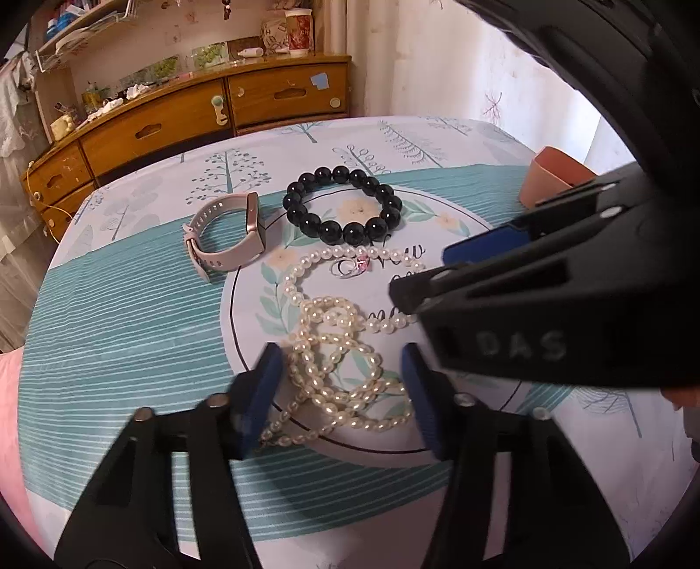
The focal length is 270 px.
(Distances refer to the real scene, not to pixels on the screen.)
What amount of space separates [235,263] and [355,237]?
0.270 ft

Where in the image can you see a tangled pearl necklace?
[337, 350]

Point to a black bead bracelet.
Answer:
(344,206)

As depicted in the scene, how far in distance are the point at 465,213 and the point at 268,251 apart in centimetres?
16.6

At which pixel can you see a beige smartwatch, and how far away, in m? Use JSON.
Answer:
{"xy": [228, 237], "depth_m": 0.184}

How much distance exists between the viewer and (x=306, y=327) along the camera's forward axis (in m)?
0.142

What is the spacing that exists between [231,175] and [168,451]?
0.809ft

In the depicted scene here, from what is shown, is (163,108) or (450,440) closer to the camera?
(450,440)

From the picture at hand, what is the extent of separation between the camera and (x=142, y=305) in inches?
5.66

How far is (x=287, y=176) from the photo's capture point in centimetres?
23.7

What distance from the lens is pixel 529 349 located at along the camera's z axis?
0.163ft

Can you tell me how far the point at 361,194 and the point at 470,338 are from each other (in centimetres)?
17.9

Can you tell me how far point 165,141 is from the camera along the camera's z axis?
598 mm

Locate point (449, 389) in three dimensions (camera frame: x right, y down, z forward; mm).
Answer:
(37, 38, 82)

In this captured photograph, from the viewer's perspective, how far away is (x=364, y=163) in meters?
0.257

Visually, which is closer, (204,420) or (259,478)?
(204,420)

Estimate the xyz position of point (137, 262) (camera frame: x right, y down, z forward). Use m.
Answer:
(-0.162, -0.013, 0.167)

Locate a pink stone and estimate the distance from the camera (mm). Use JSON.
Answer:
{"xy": [357, 267], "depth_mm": 170}

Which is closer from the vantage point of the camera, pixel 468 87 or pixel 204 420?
pixel 204 420

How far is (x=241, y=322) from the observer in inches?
5.59

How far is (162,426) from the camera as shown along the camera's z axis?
0.216 feet

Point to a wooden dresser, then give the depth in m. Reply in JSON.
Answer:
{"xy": [197, 118], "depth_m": 0.591}
